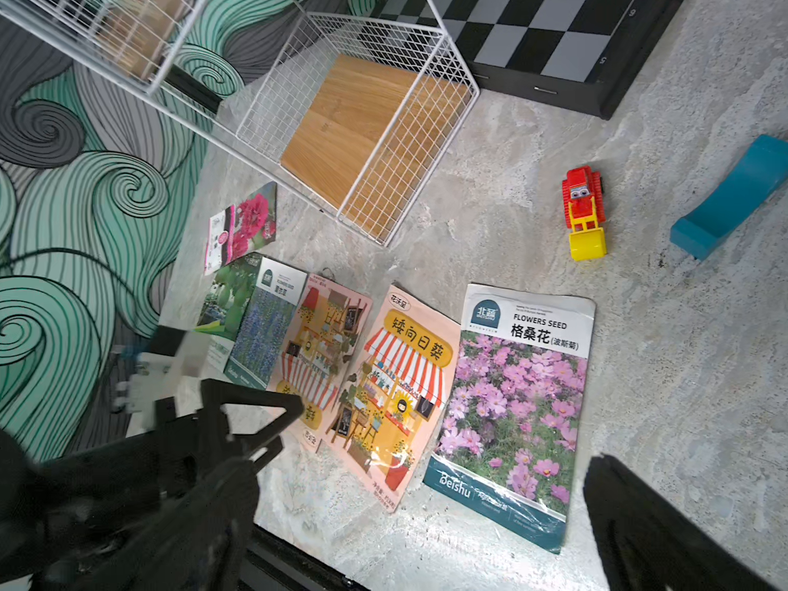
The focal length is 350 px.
From the wrist camera view, how far is the chessboard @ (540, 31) from the fingertips?
14.5 inches.

Say whether the toy car @ (581, 185) is less than 20 inches from the pincer tips. Write 1 for yes and 0 for no.
1

How far must I push the gripper forward so the fingertips line up with the teal block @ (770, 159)?
6.6 inches.

How much lateral travel brings the tool tip in line with the teal block?
Right: 9.0 inches.

